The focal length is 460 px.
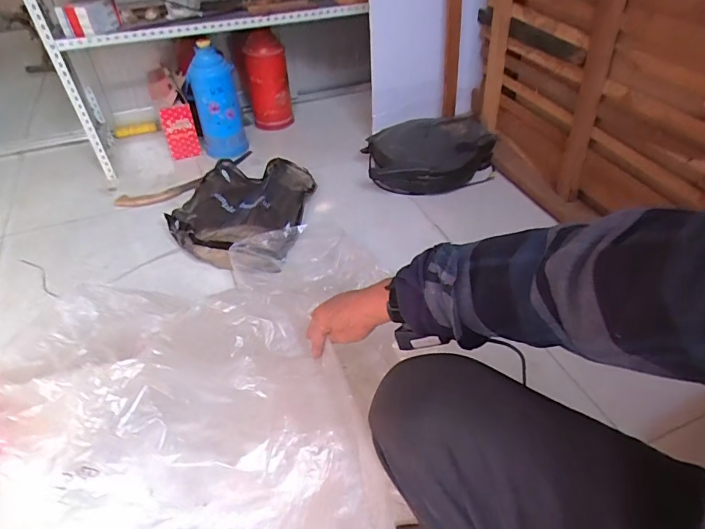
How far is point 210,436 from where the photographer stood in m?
0.591

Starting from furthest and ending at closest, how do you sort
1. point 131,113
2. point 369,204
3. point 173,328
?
point 131,113, point 369,204, point 173,328

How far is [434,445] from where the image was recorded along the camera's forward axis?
0.377 meters

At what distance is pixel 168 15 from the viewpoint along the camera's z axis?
129.1cm

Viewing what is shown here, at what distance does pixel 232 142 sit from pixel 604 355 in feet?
4.480

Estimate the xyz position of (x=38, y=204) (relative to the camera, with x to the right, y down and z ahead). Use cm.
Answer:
(-93.4, -17.8, 136.8)

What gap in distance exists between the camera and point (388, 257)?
1.521m

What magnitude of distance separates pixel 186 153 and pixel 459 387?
1.409 meters

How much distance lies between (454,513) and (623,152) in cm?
99.5

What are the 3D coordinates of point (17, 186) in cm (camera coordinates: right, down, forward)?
(-103.5, -24.0, 142.2)

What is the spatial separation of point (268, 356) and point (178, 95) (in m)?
1.087

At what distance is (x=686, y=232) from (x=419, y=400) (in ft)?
0.761

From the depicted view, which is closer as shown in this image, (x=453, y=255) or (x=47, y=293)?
(x=453, y=255)

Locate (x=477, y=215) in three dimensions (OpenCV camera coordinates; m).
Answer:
(0.423, -0.165, 1.562)

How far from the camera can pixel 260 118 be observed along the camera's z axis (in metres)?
1.635

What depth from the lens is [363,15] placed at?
3.941ft

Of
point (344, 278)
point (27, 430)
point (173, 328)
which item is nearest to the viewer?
point (27, 430)

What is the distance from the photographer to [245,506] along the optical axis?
1.886 ft

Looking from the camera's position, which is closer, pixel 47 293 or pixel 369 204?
pixel 47 293

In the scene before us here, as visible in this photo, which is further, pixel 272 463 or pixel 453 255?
pixel 272 463

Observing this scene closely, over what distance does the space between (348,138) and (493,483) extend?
1373 mm

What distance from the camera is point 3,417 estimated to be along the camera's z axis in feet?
1.707

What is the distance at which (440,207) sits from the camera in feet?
4.883
